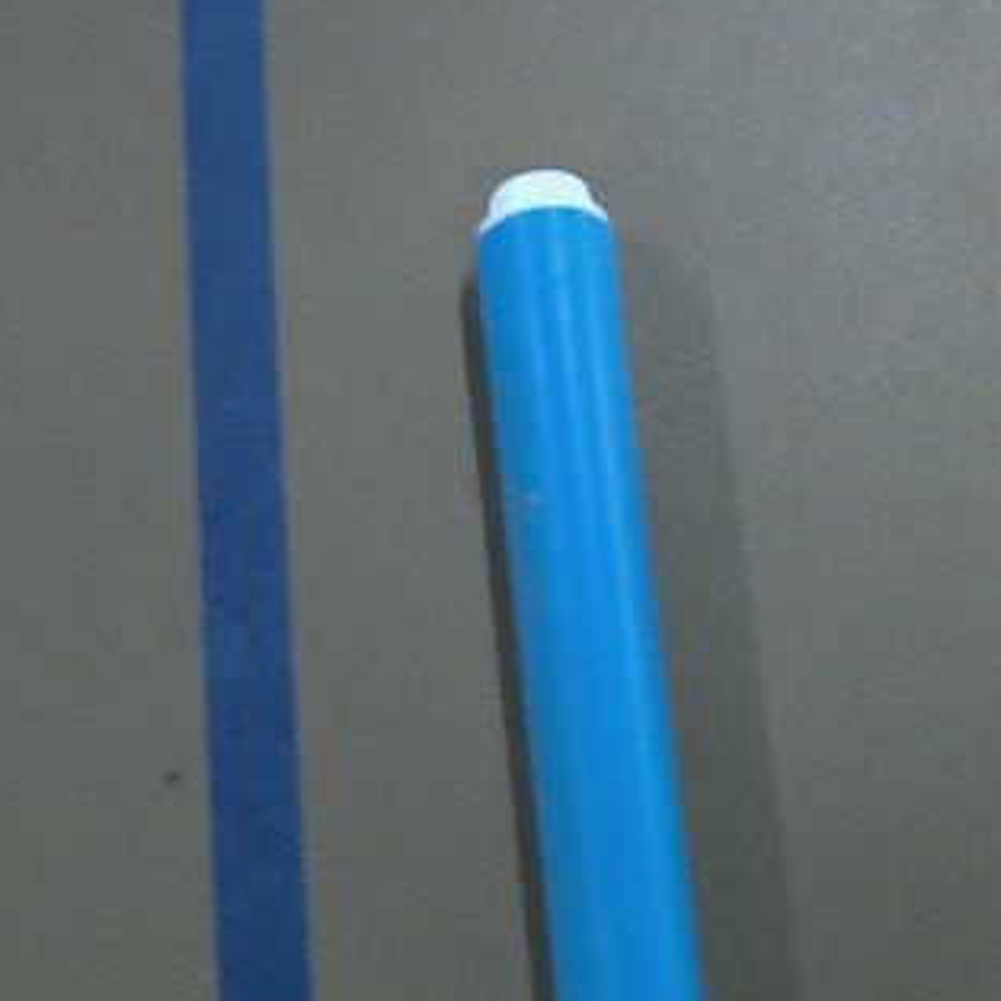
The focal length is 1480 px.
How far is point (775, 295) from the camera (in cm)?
17.6
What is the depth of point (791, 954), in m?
0.161
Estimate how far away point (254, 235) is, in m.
0.177
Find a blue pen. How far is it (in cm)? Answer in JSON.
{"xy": [602, 759], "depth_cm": 15.1}
